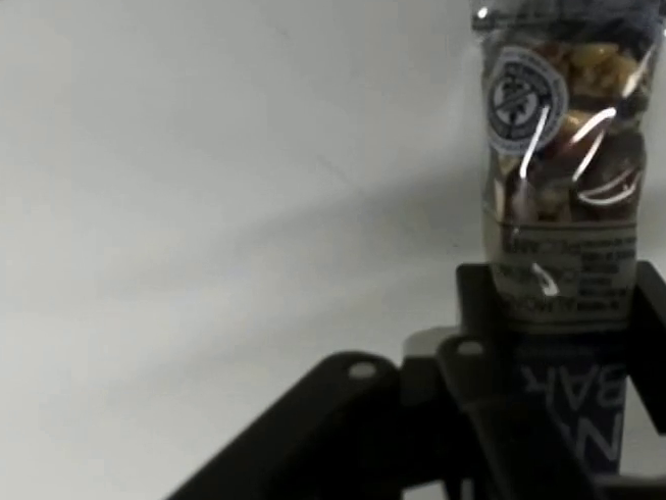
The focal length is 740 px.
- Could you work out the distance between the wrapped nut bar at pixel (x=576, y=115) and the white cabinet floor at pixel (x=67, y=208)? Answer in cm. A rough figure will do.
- 10 centimeters
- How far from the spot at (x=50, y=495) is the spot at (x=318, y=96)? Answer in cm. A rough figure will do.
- 17 centimeters
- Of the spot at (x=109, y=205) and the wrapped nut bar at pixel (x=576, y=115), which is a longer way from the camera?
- The farther one is the spot at (x=109, y=205).
